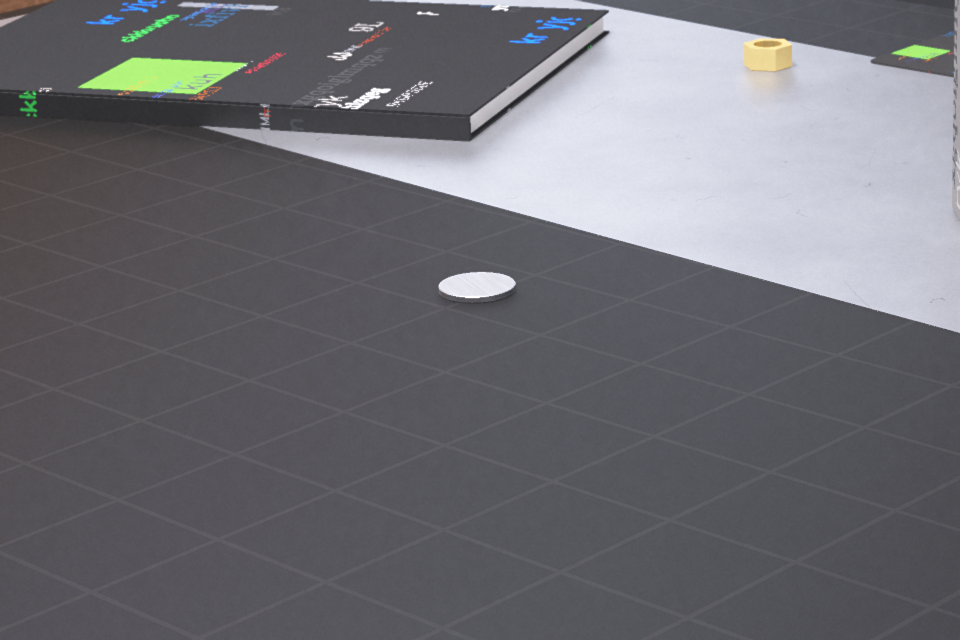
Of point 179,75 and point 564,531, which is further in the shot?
point 179,75

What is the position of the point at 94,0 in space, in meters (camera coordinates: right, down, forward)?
(-0.160, -0.132, 1.154)

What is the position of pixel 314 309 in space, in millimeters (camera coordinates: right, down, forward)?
(-48, -3, 800)

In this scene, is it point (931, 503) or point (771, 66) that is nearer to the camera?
point (931, 503)

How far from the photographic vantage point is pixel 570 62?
1058 mm

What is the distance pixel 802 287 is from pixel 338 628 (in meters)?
0.246

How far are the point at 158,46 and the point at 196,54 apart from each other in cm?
2.2

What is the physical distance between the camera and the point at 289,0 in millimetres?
1139

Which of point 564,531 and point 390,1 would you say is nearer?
point 564,531

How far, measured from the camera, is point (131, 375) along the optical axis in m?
0.755

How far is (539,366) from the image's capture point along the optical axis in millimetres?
748

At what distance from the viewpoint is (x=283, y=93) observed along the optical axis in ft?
3.269

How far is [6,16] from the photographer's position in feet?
3.861

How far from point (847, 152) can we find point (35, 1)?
57.5 cm

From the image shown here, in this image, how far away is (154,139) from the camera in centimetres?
98.2

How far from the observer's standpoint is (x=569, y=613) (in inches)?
23.72

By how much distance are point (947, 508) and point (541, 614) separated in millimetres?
107

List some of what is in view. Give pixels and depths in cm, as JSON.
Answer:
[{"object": "coin", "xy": [477, 287], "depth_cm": 80.6}]
